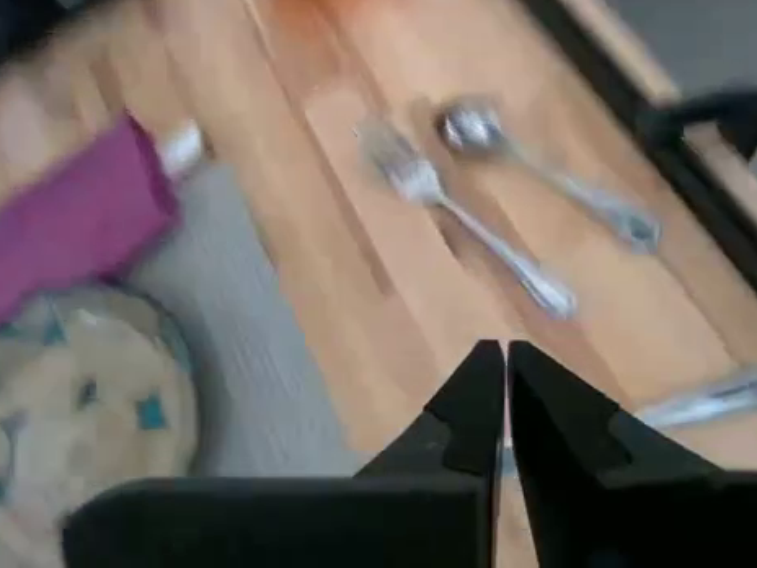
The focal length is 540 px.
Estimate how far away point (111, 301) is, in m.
0.376
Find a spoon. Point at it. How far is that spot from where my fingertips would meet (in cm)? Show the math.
Where the fingertips would meet: pixel (510, 369), depth: about 10.9 cm
Spoon: pixel (470, 129), depth: about 36.0 cm
Ahead = object depth - fingertip depth = 36.0 - 10.9 = 25.1 cm
Right of the fingertips: about -0.3 cm
Down from the fingertips: about -11.9 cm
Total distance = sqrt(ahead^2 + right^2 + down^2) = sqrt(25.1^2 + (-0.3)^2 + (-11.9)^2) = 27.8 cm
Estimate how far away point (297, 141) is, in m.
0.405
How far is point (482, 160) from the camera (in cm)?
36.9
